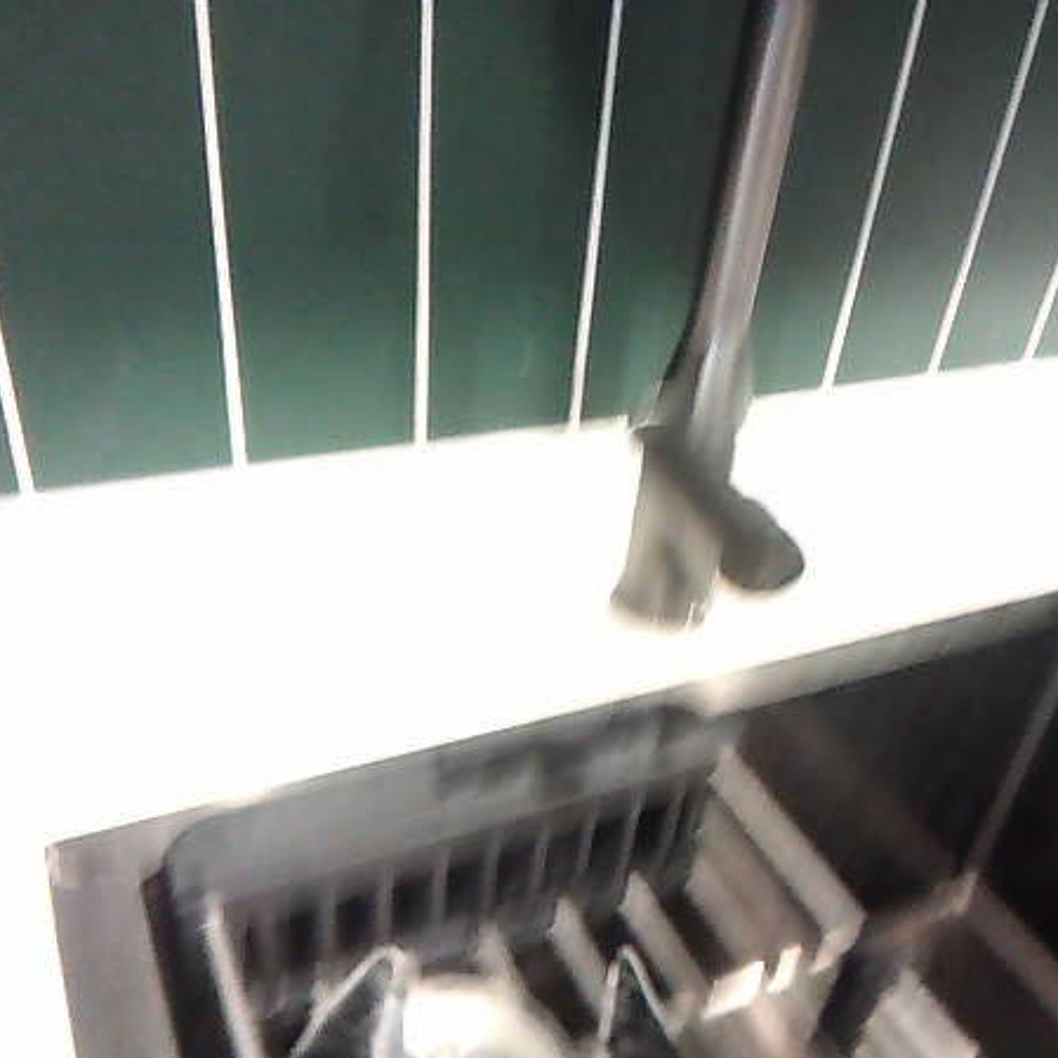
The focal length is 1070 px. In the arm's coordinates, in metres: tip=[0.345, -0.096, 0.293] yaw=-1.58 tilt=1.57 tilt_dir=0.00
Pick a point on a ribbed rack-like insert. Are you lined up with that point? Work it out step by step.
Ribbed rack-like insert: pixel (451, 858)
Where the gripper would land, going straight down: below the picture
Offset right in the picture ~ -0.039 m
Offset up in the picture ~ 0.217 m
Picture right, in the arm's axes = (cos(yaw), sin(yaw)) = (cos(-1.58), sin(-1.58)) = (-0.009, -1.000)
Picture up, in the arm's axes = (-sin(yaw), cos(yaw)) = (1.000, -0.009)
Move = offset right * picture right + offset up * picture up = -0.039 * (-0.009, -1.000) + 0.217 * (1.000, -0.009) = (0.217, 0.037) m
New position = tip + move = (0.345, -0.096) + (0.217, 0.037) = (0.562, -0.059) m
Length of the move = sqrt(0.217**2 + 0.037**2) = 0.220 m
Lined up (within 0.02 m)? 0.220 >= 0.02, so no
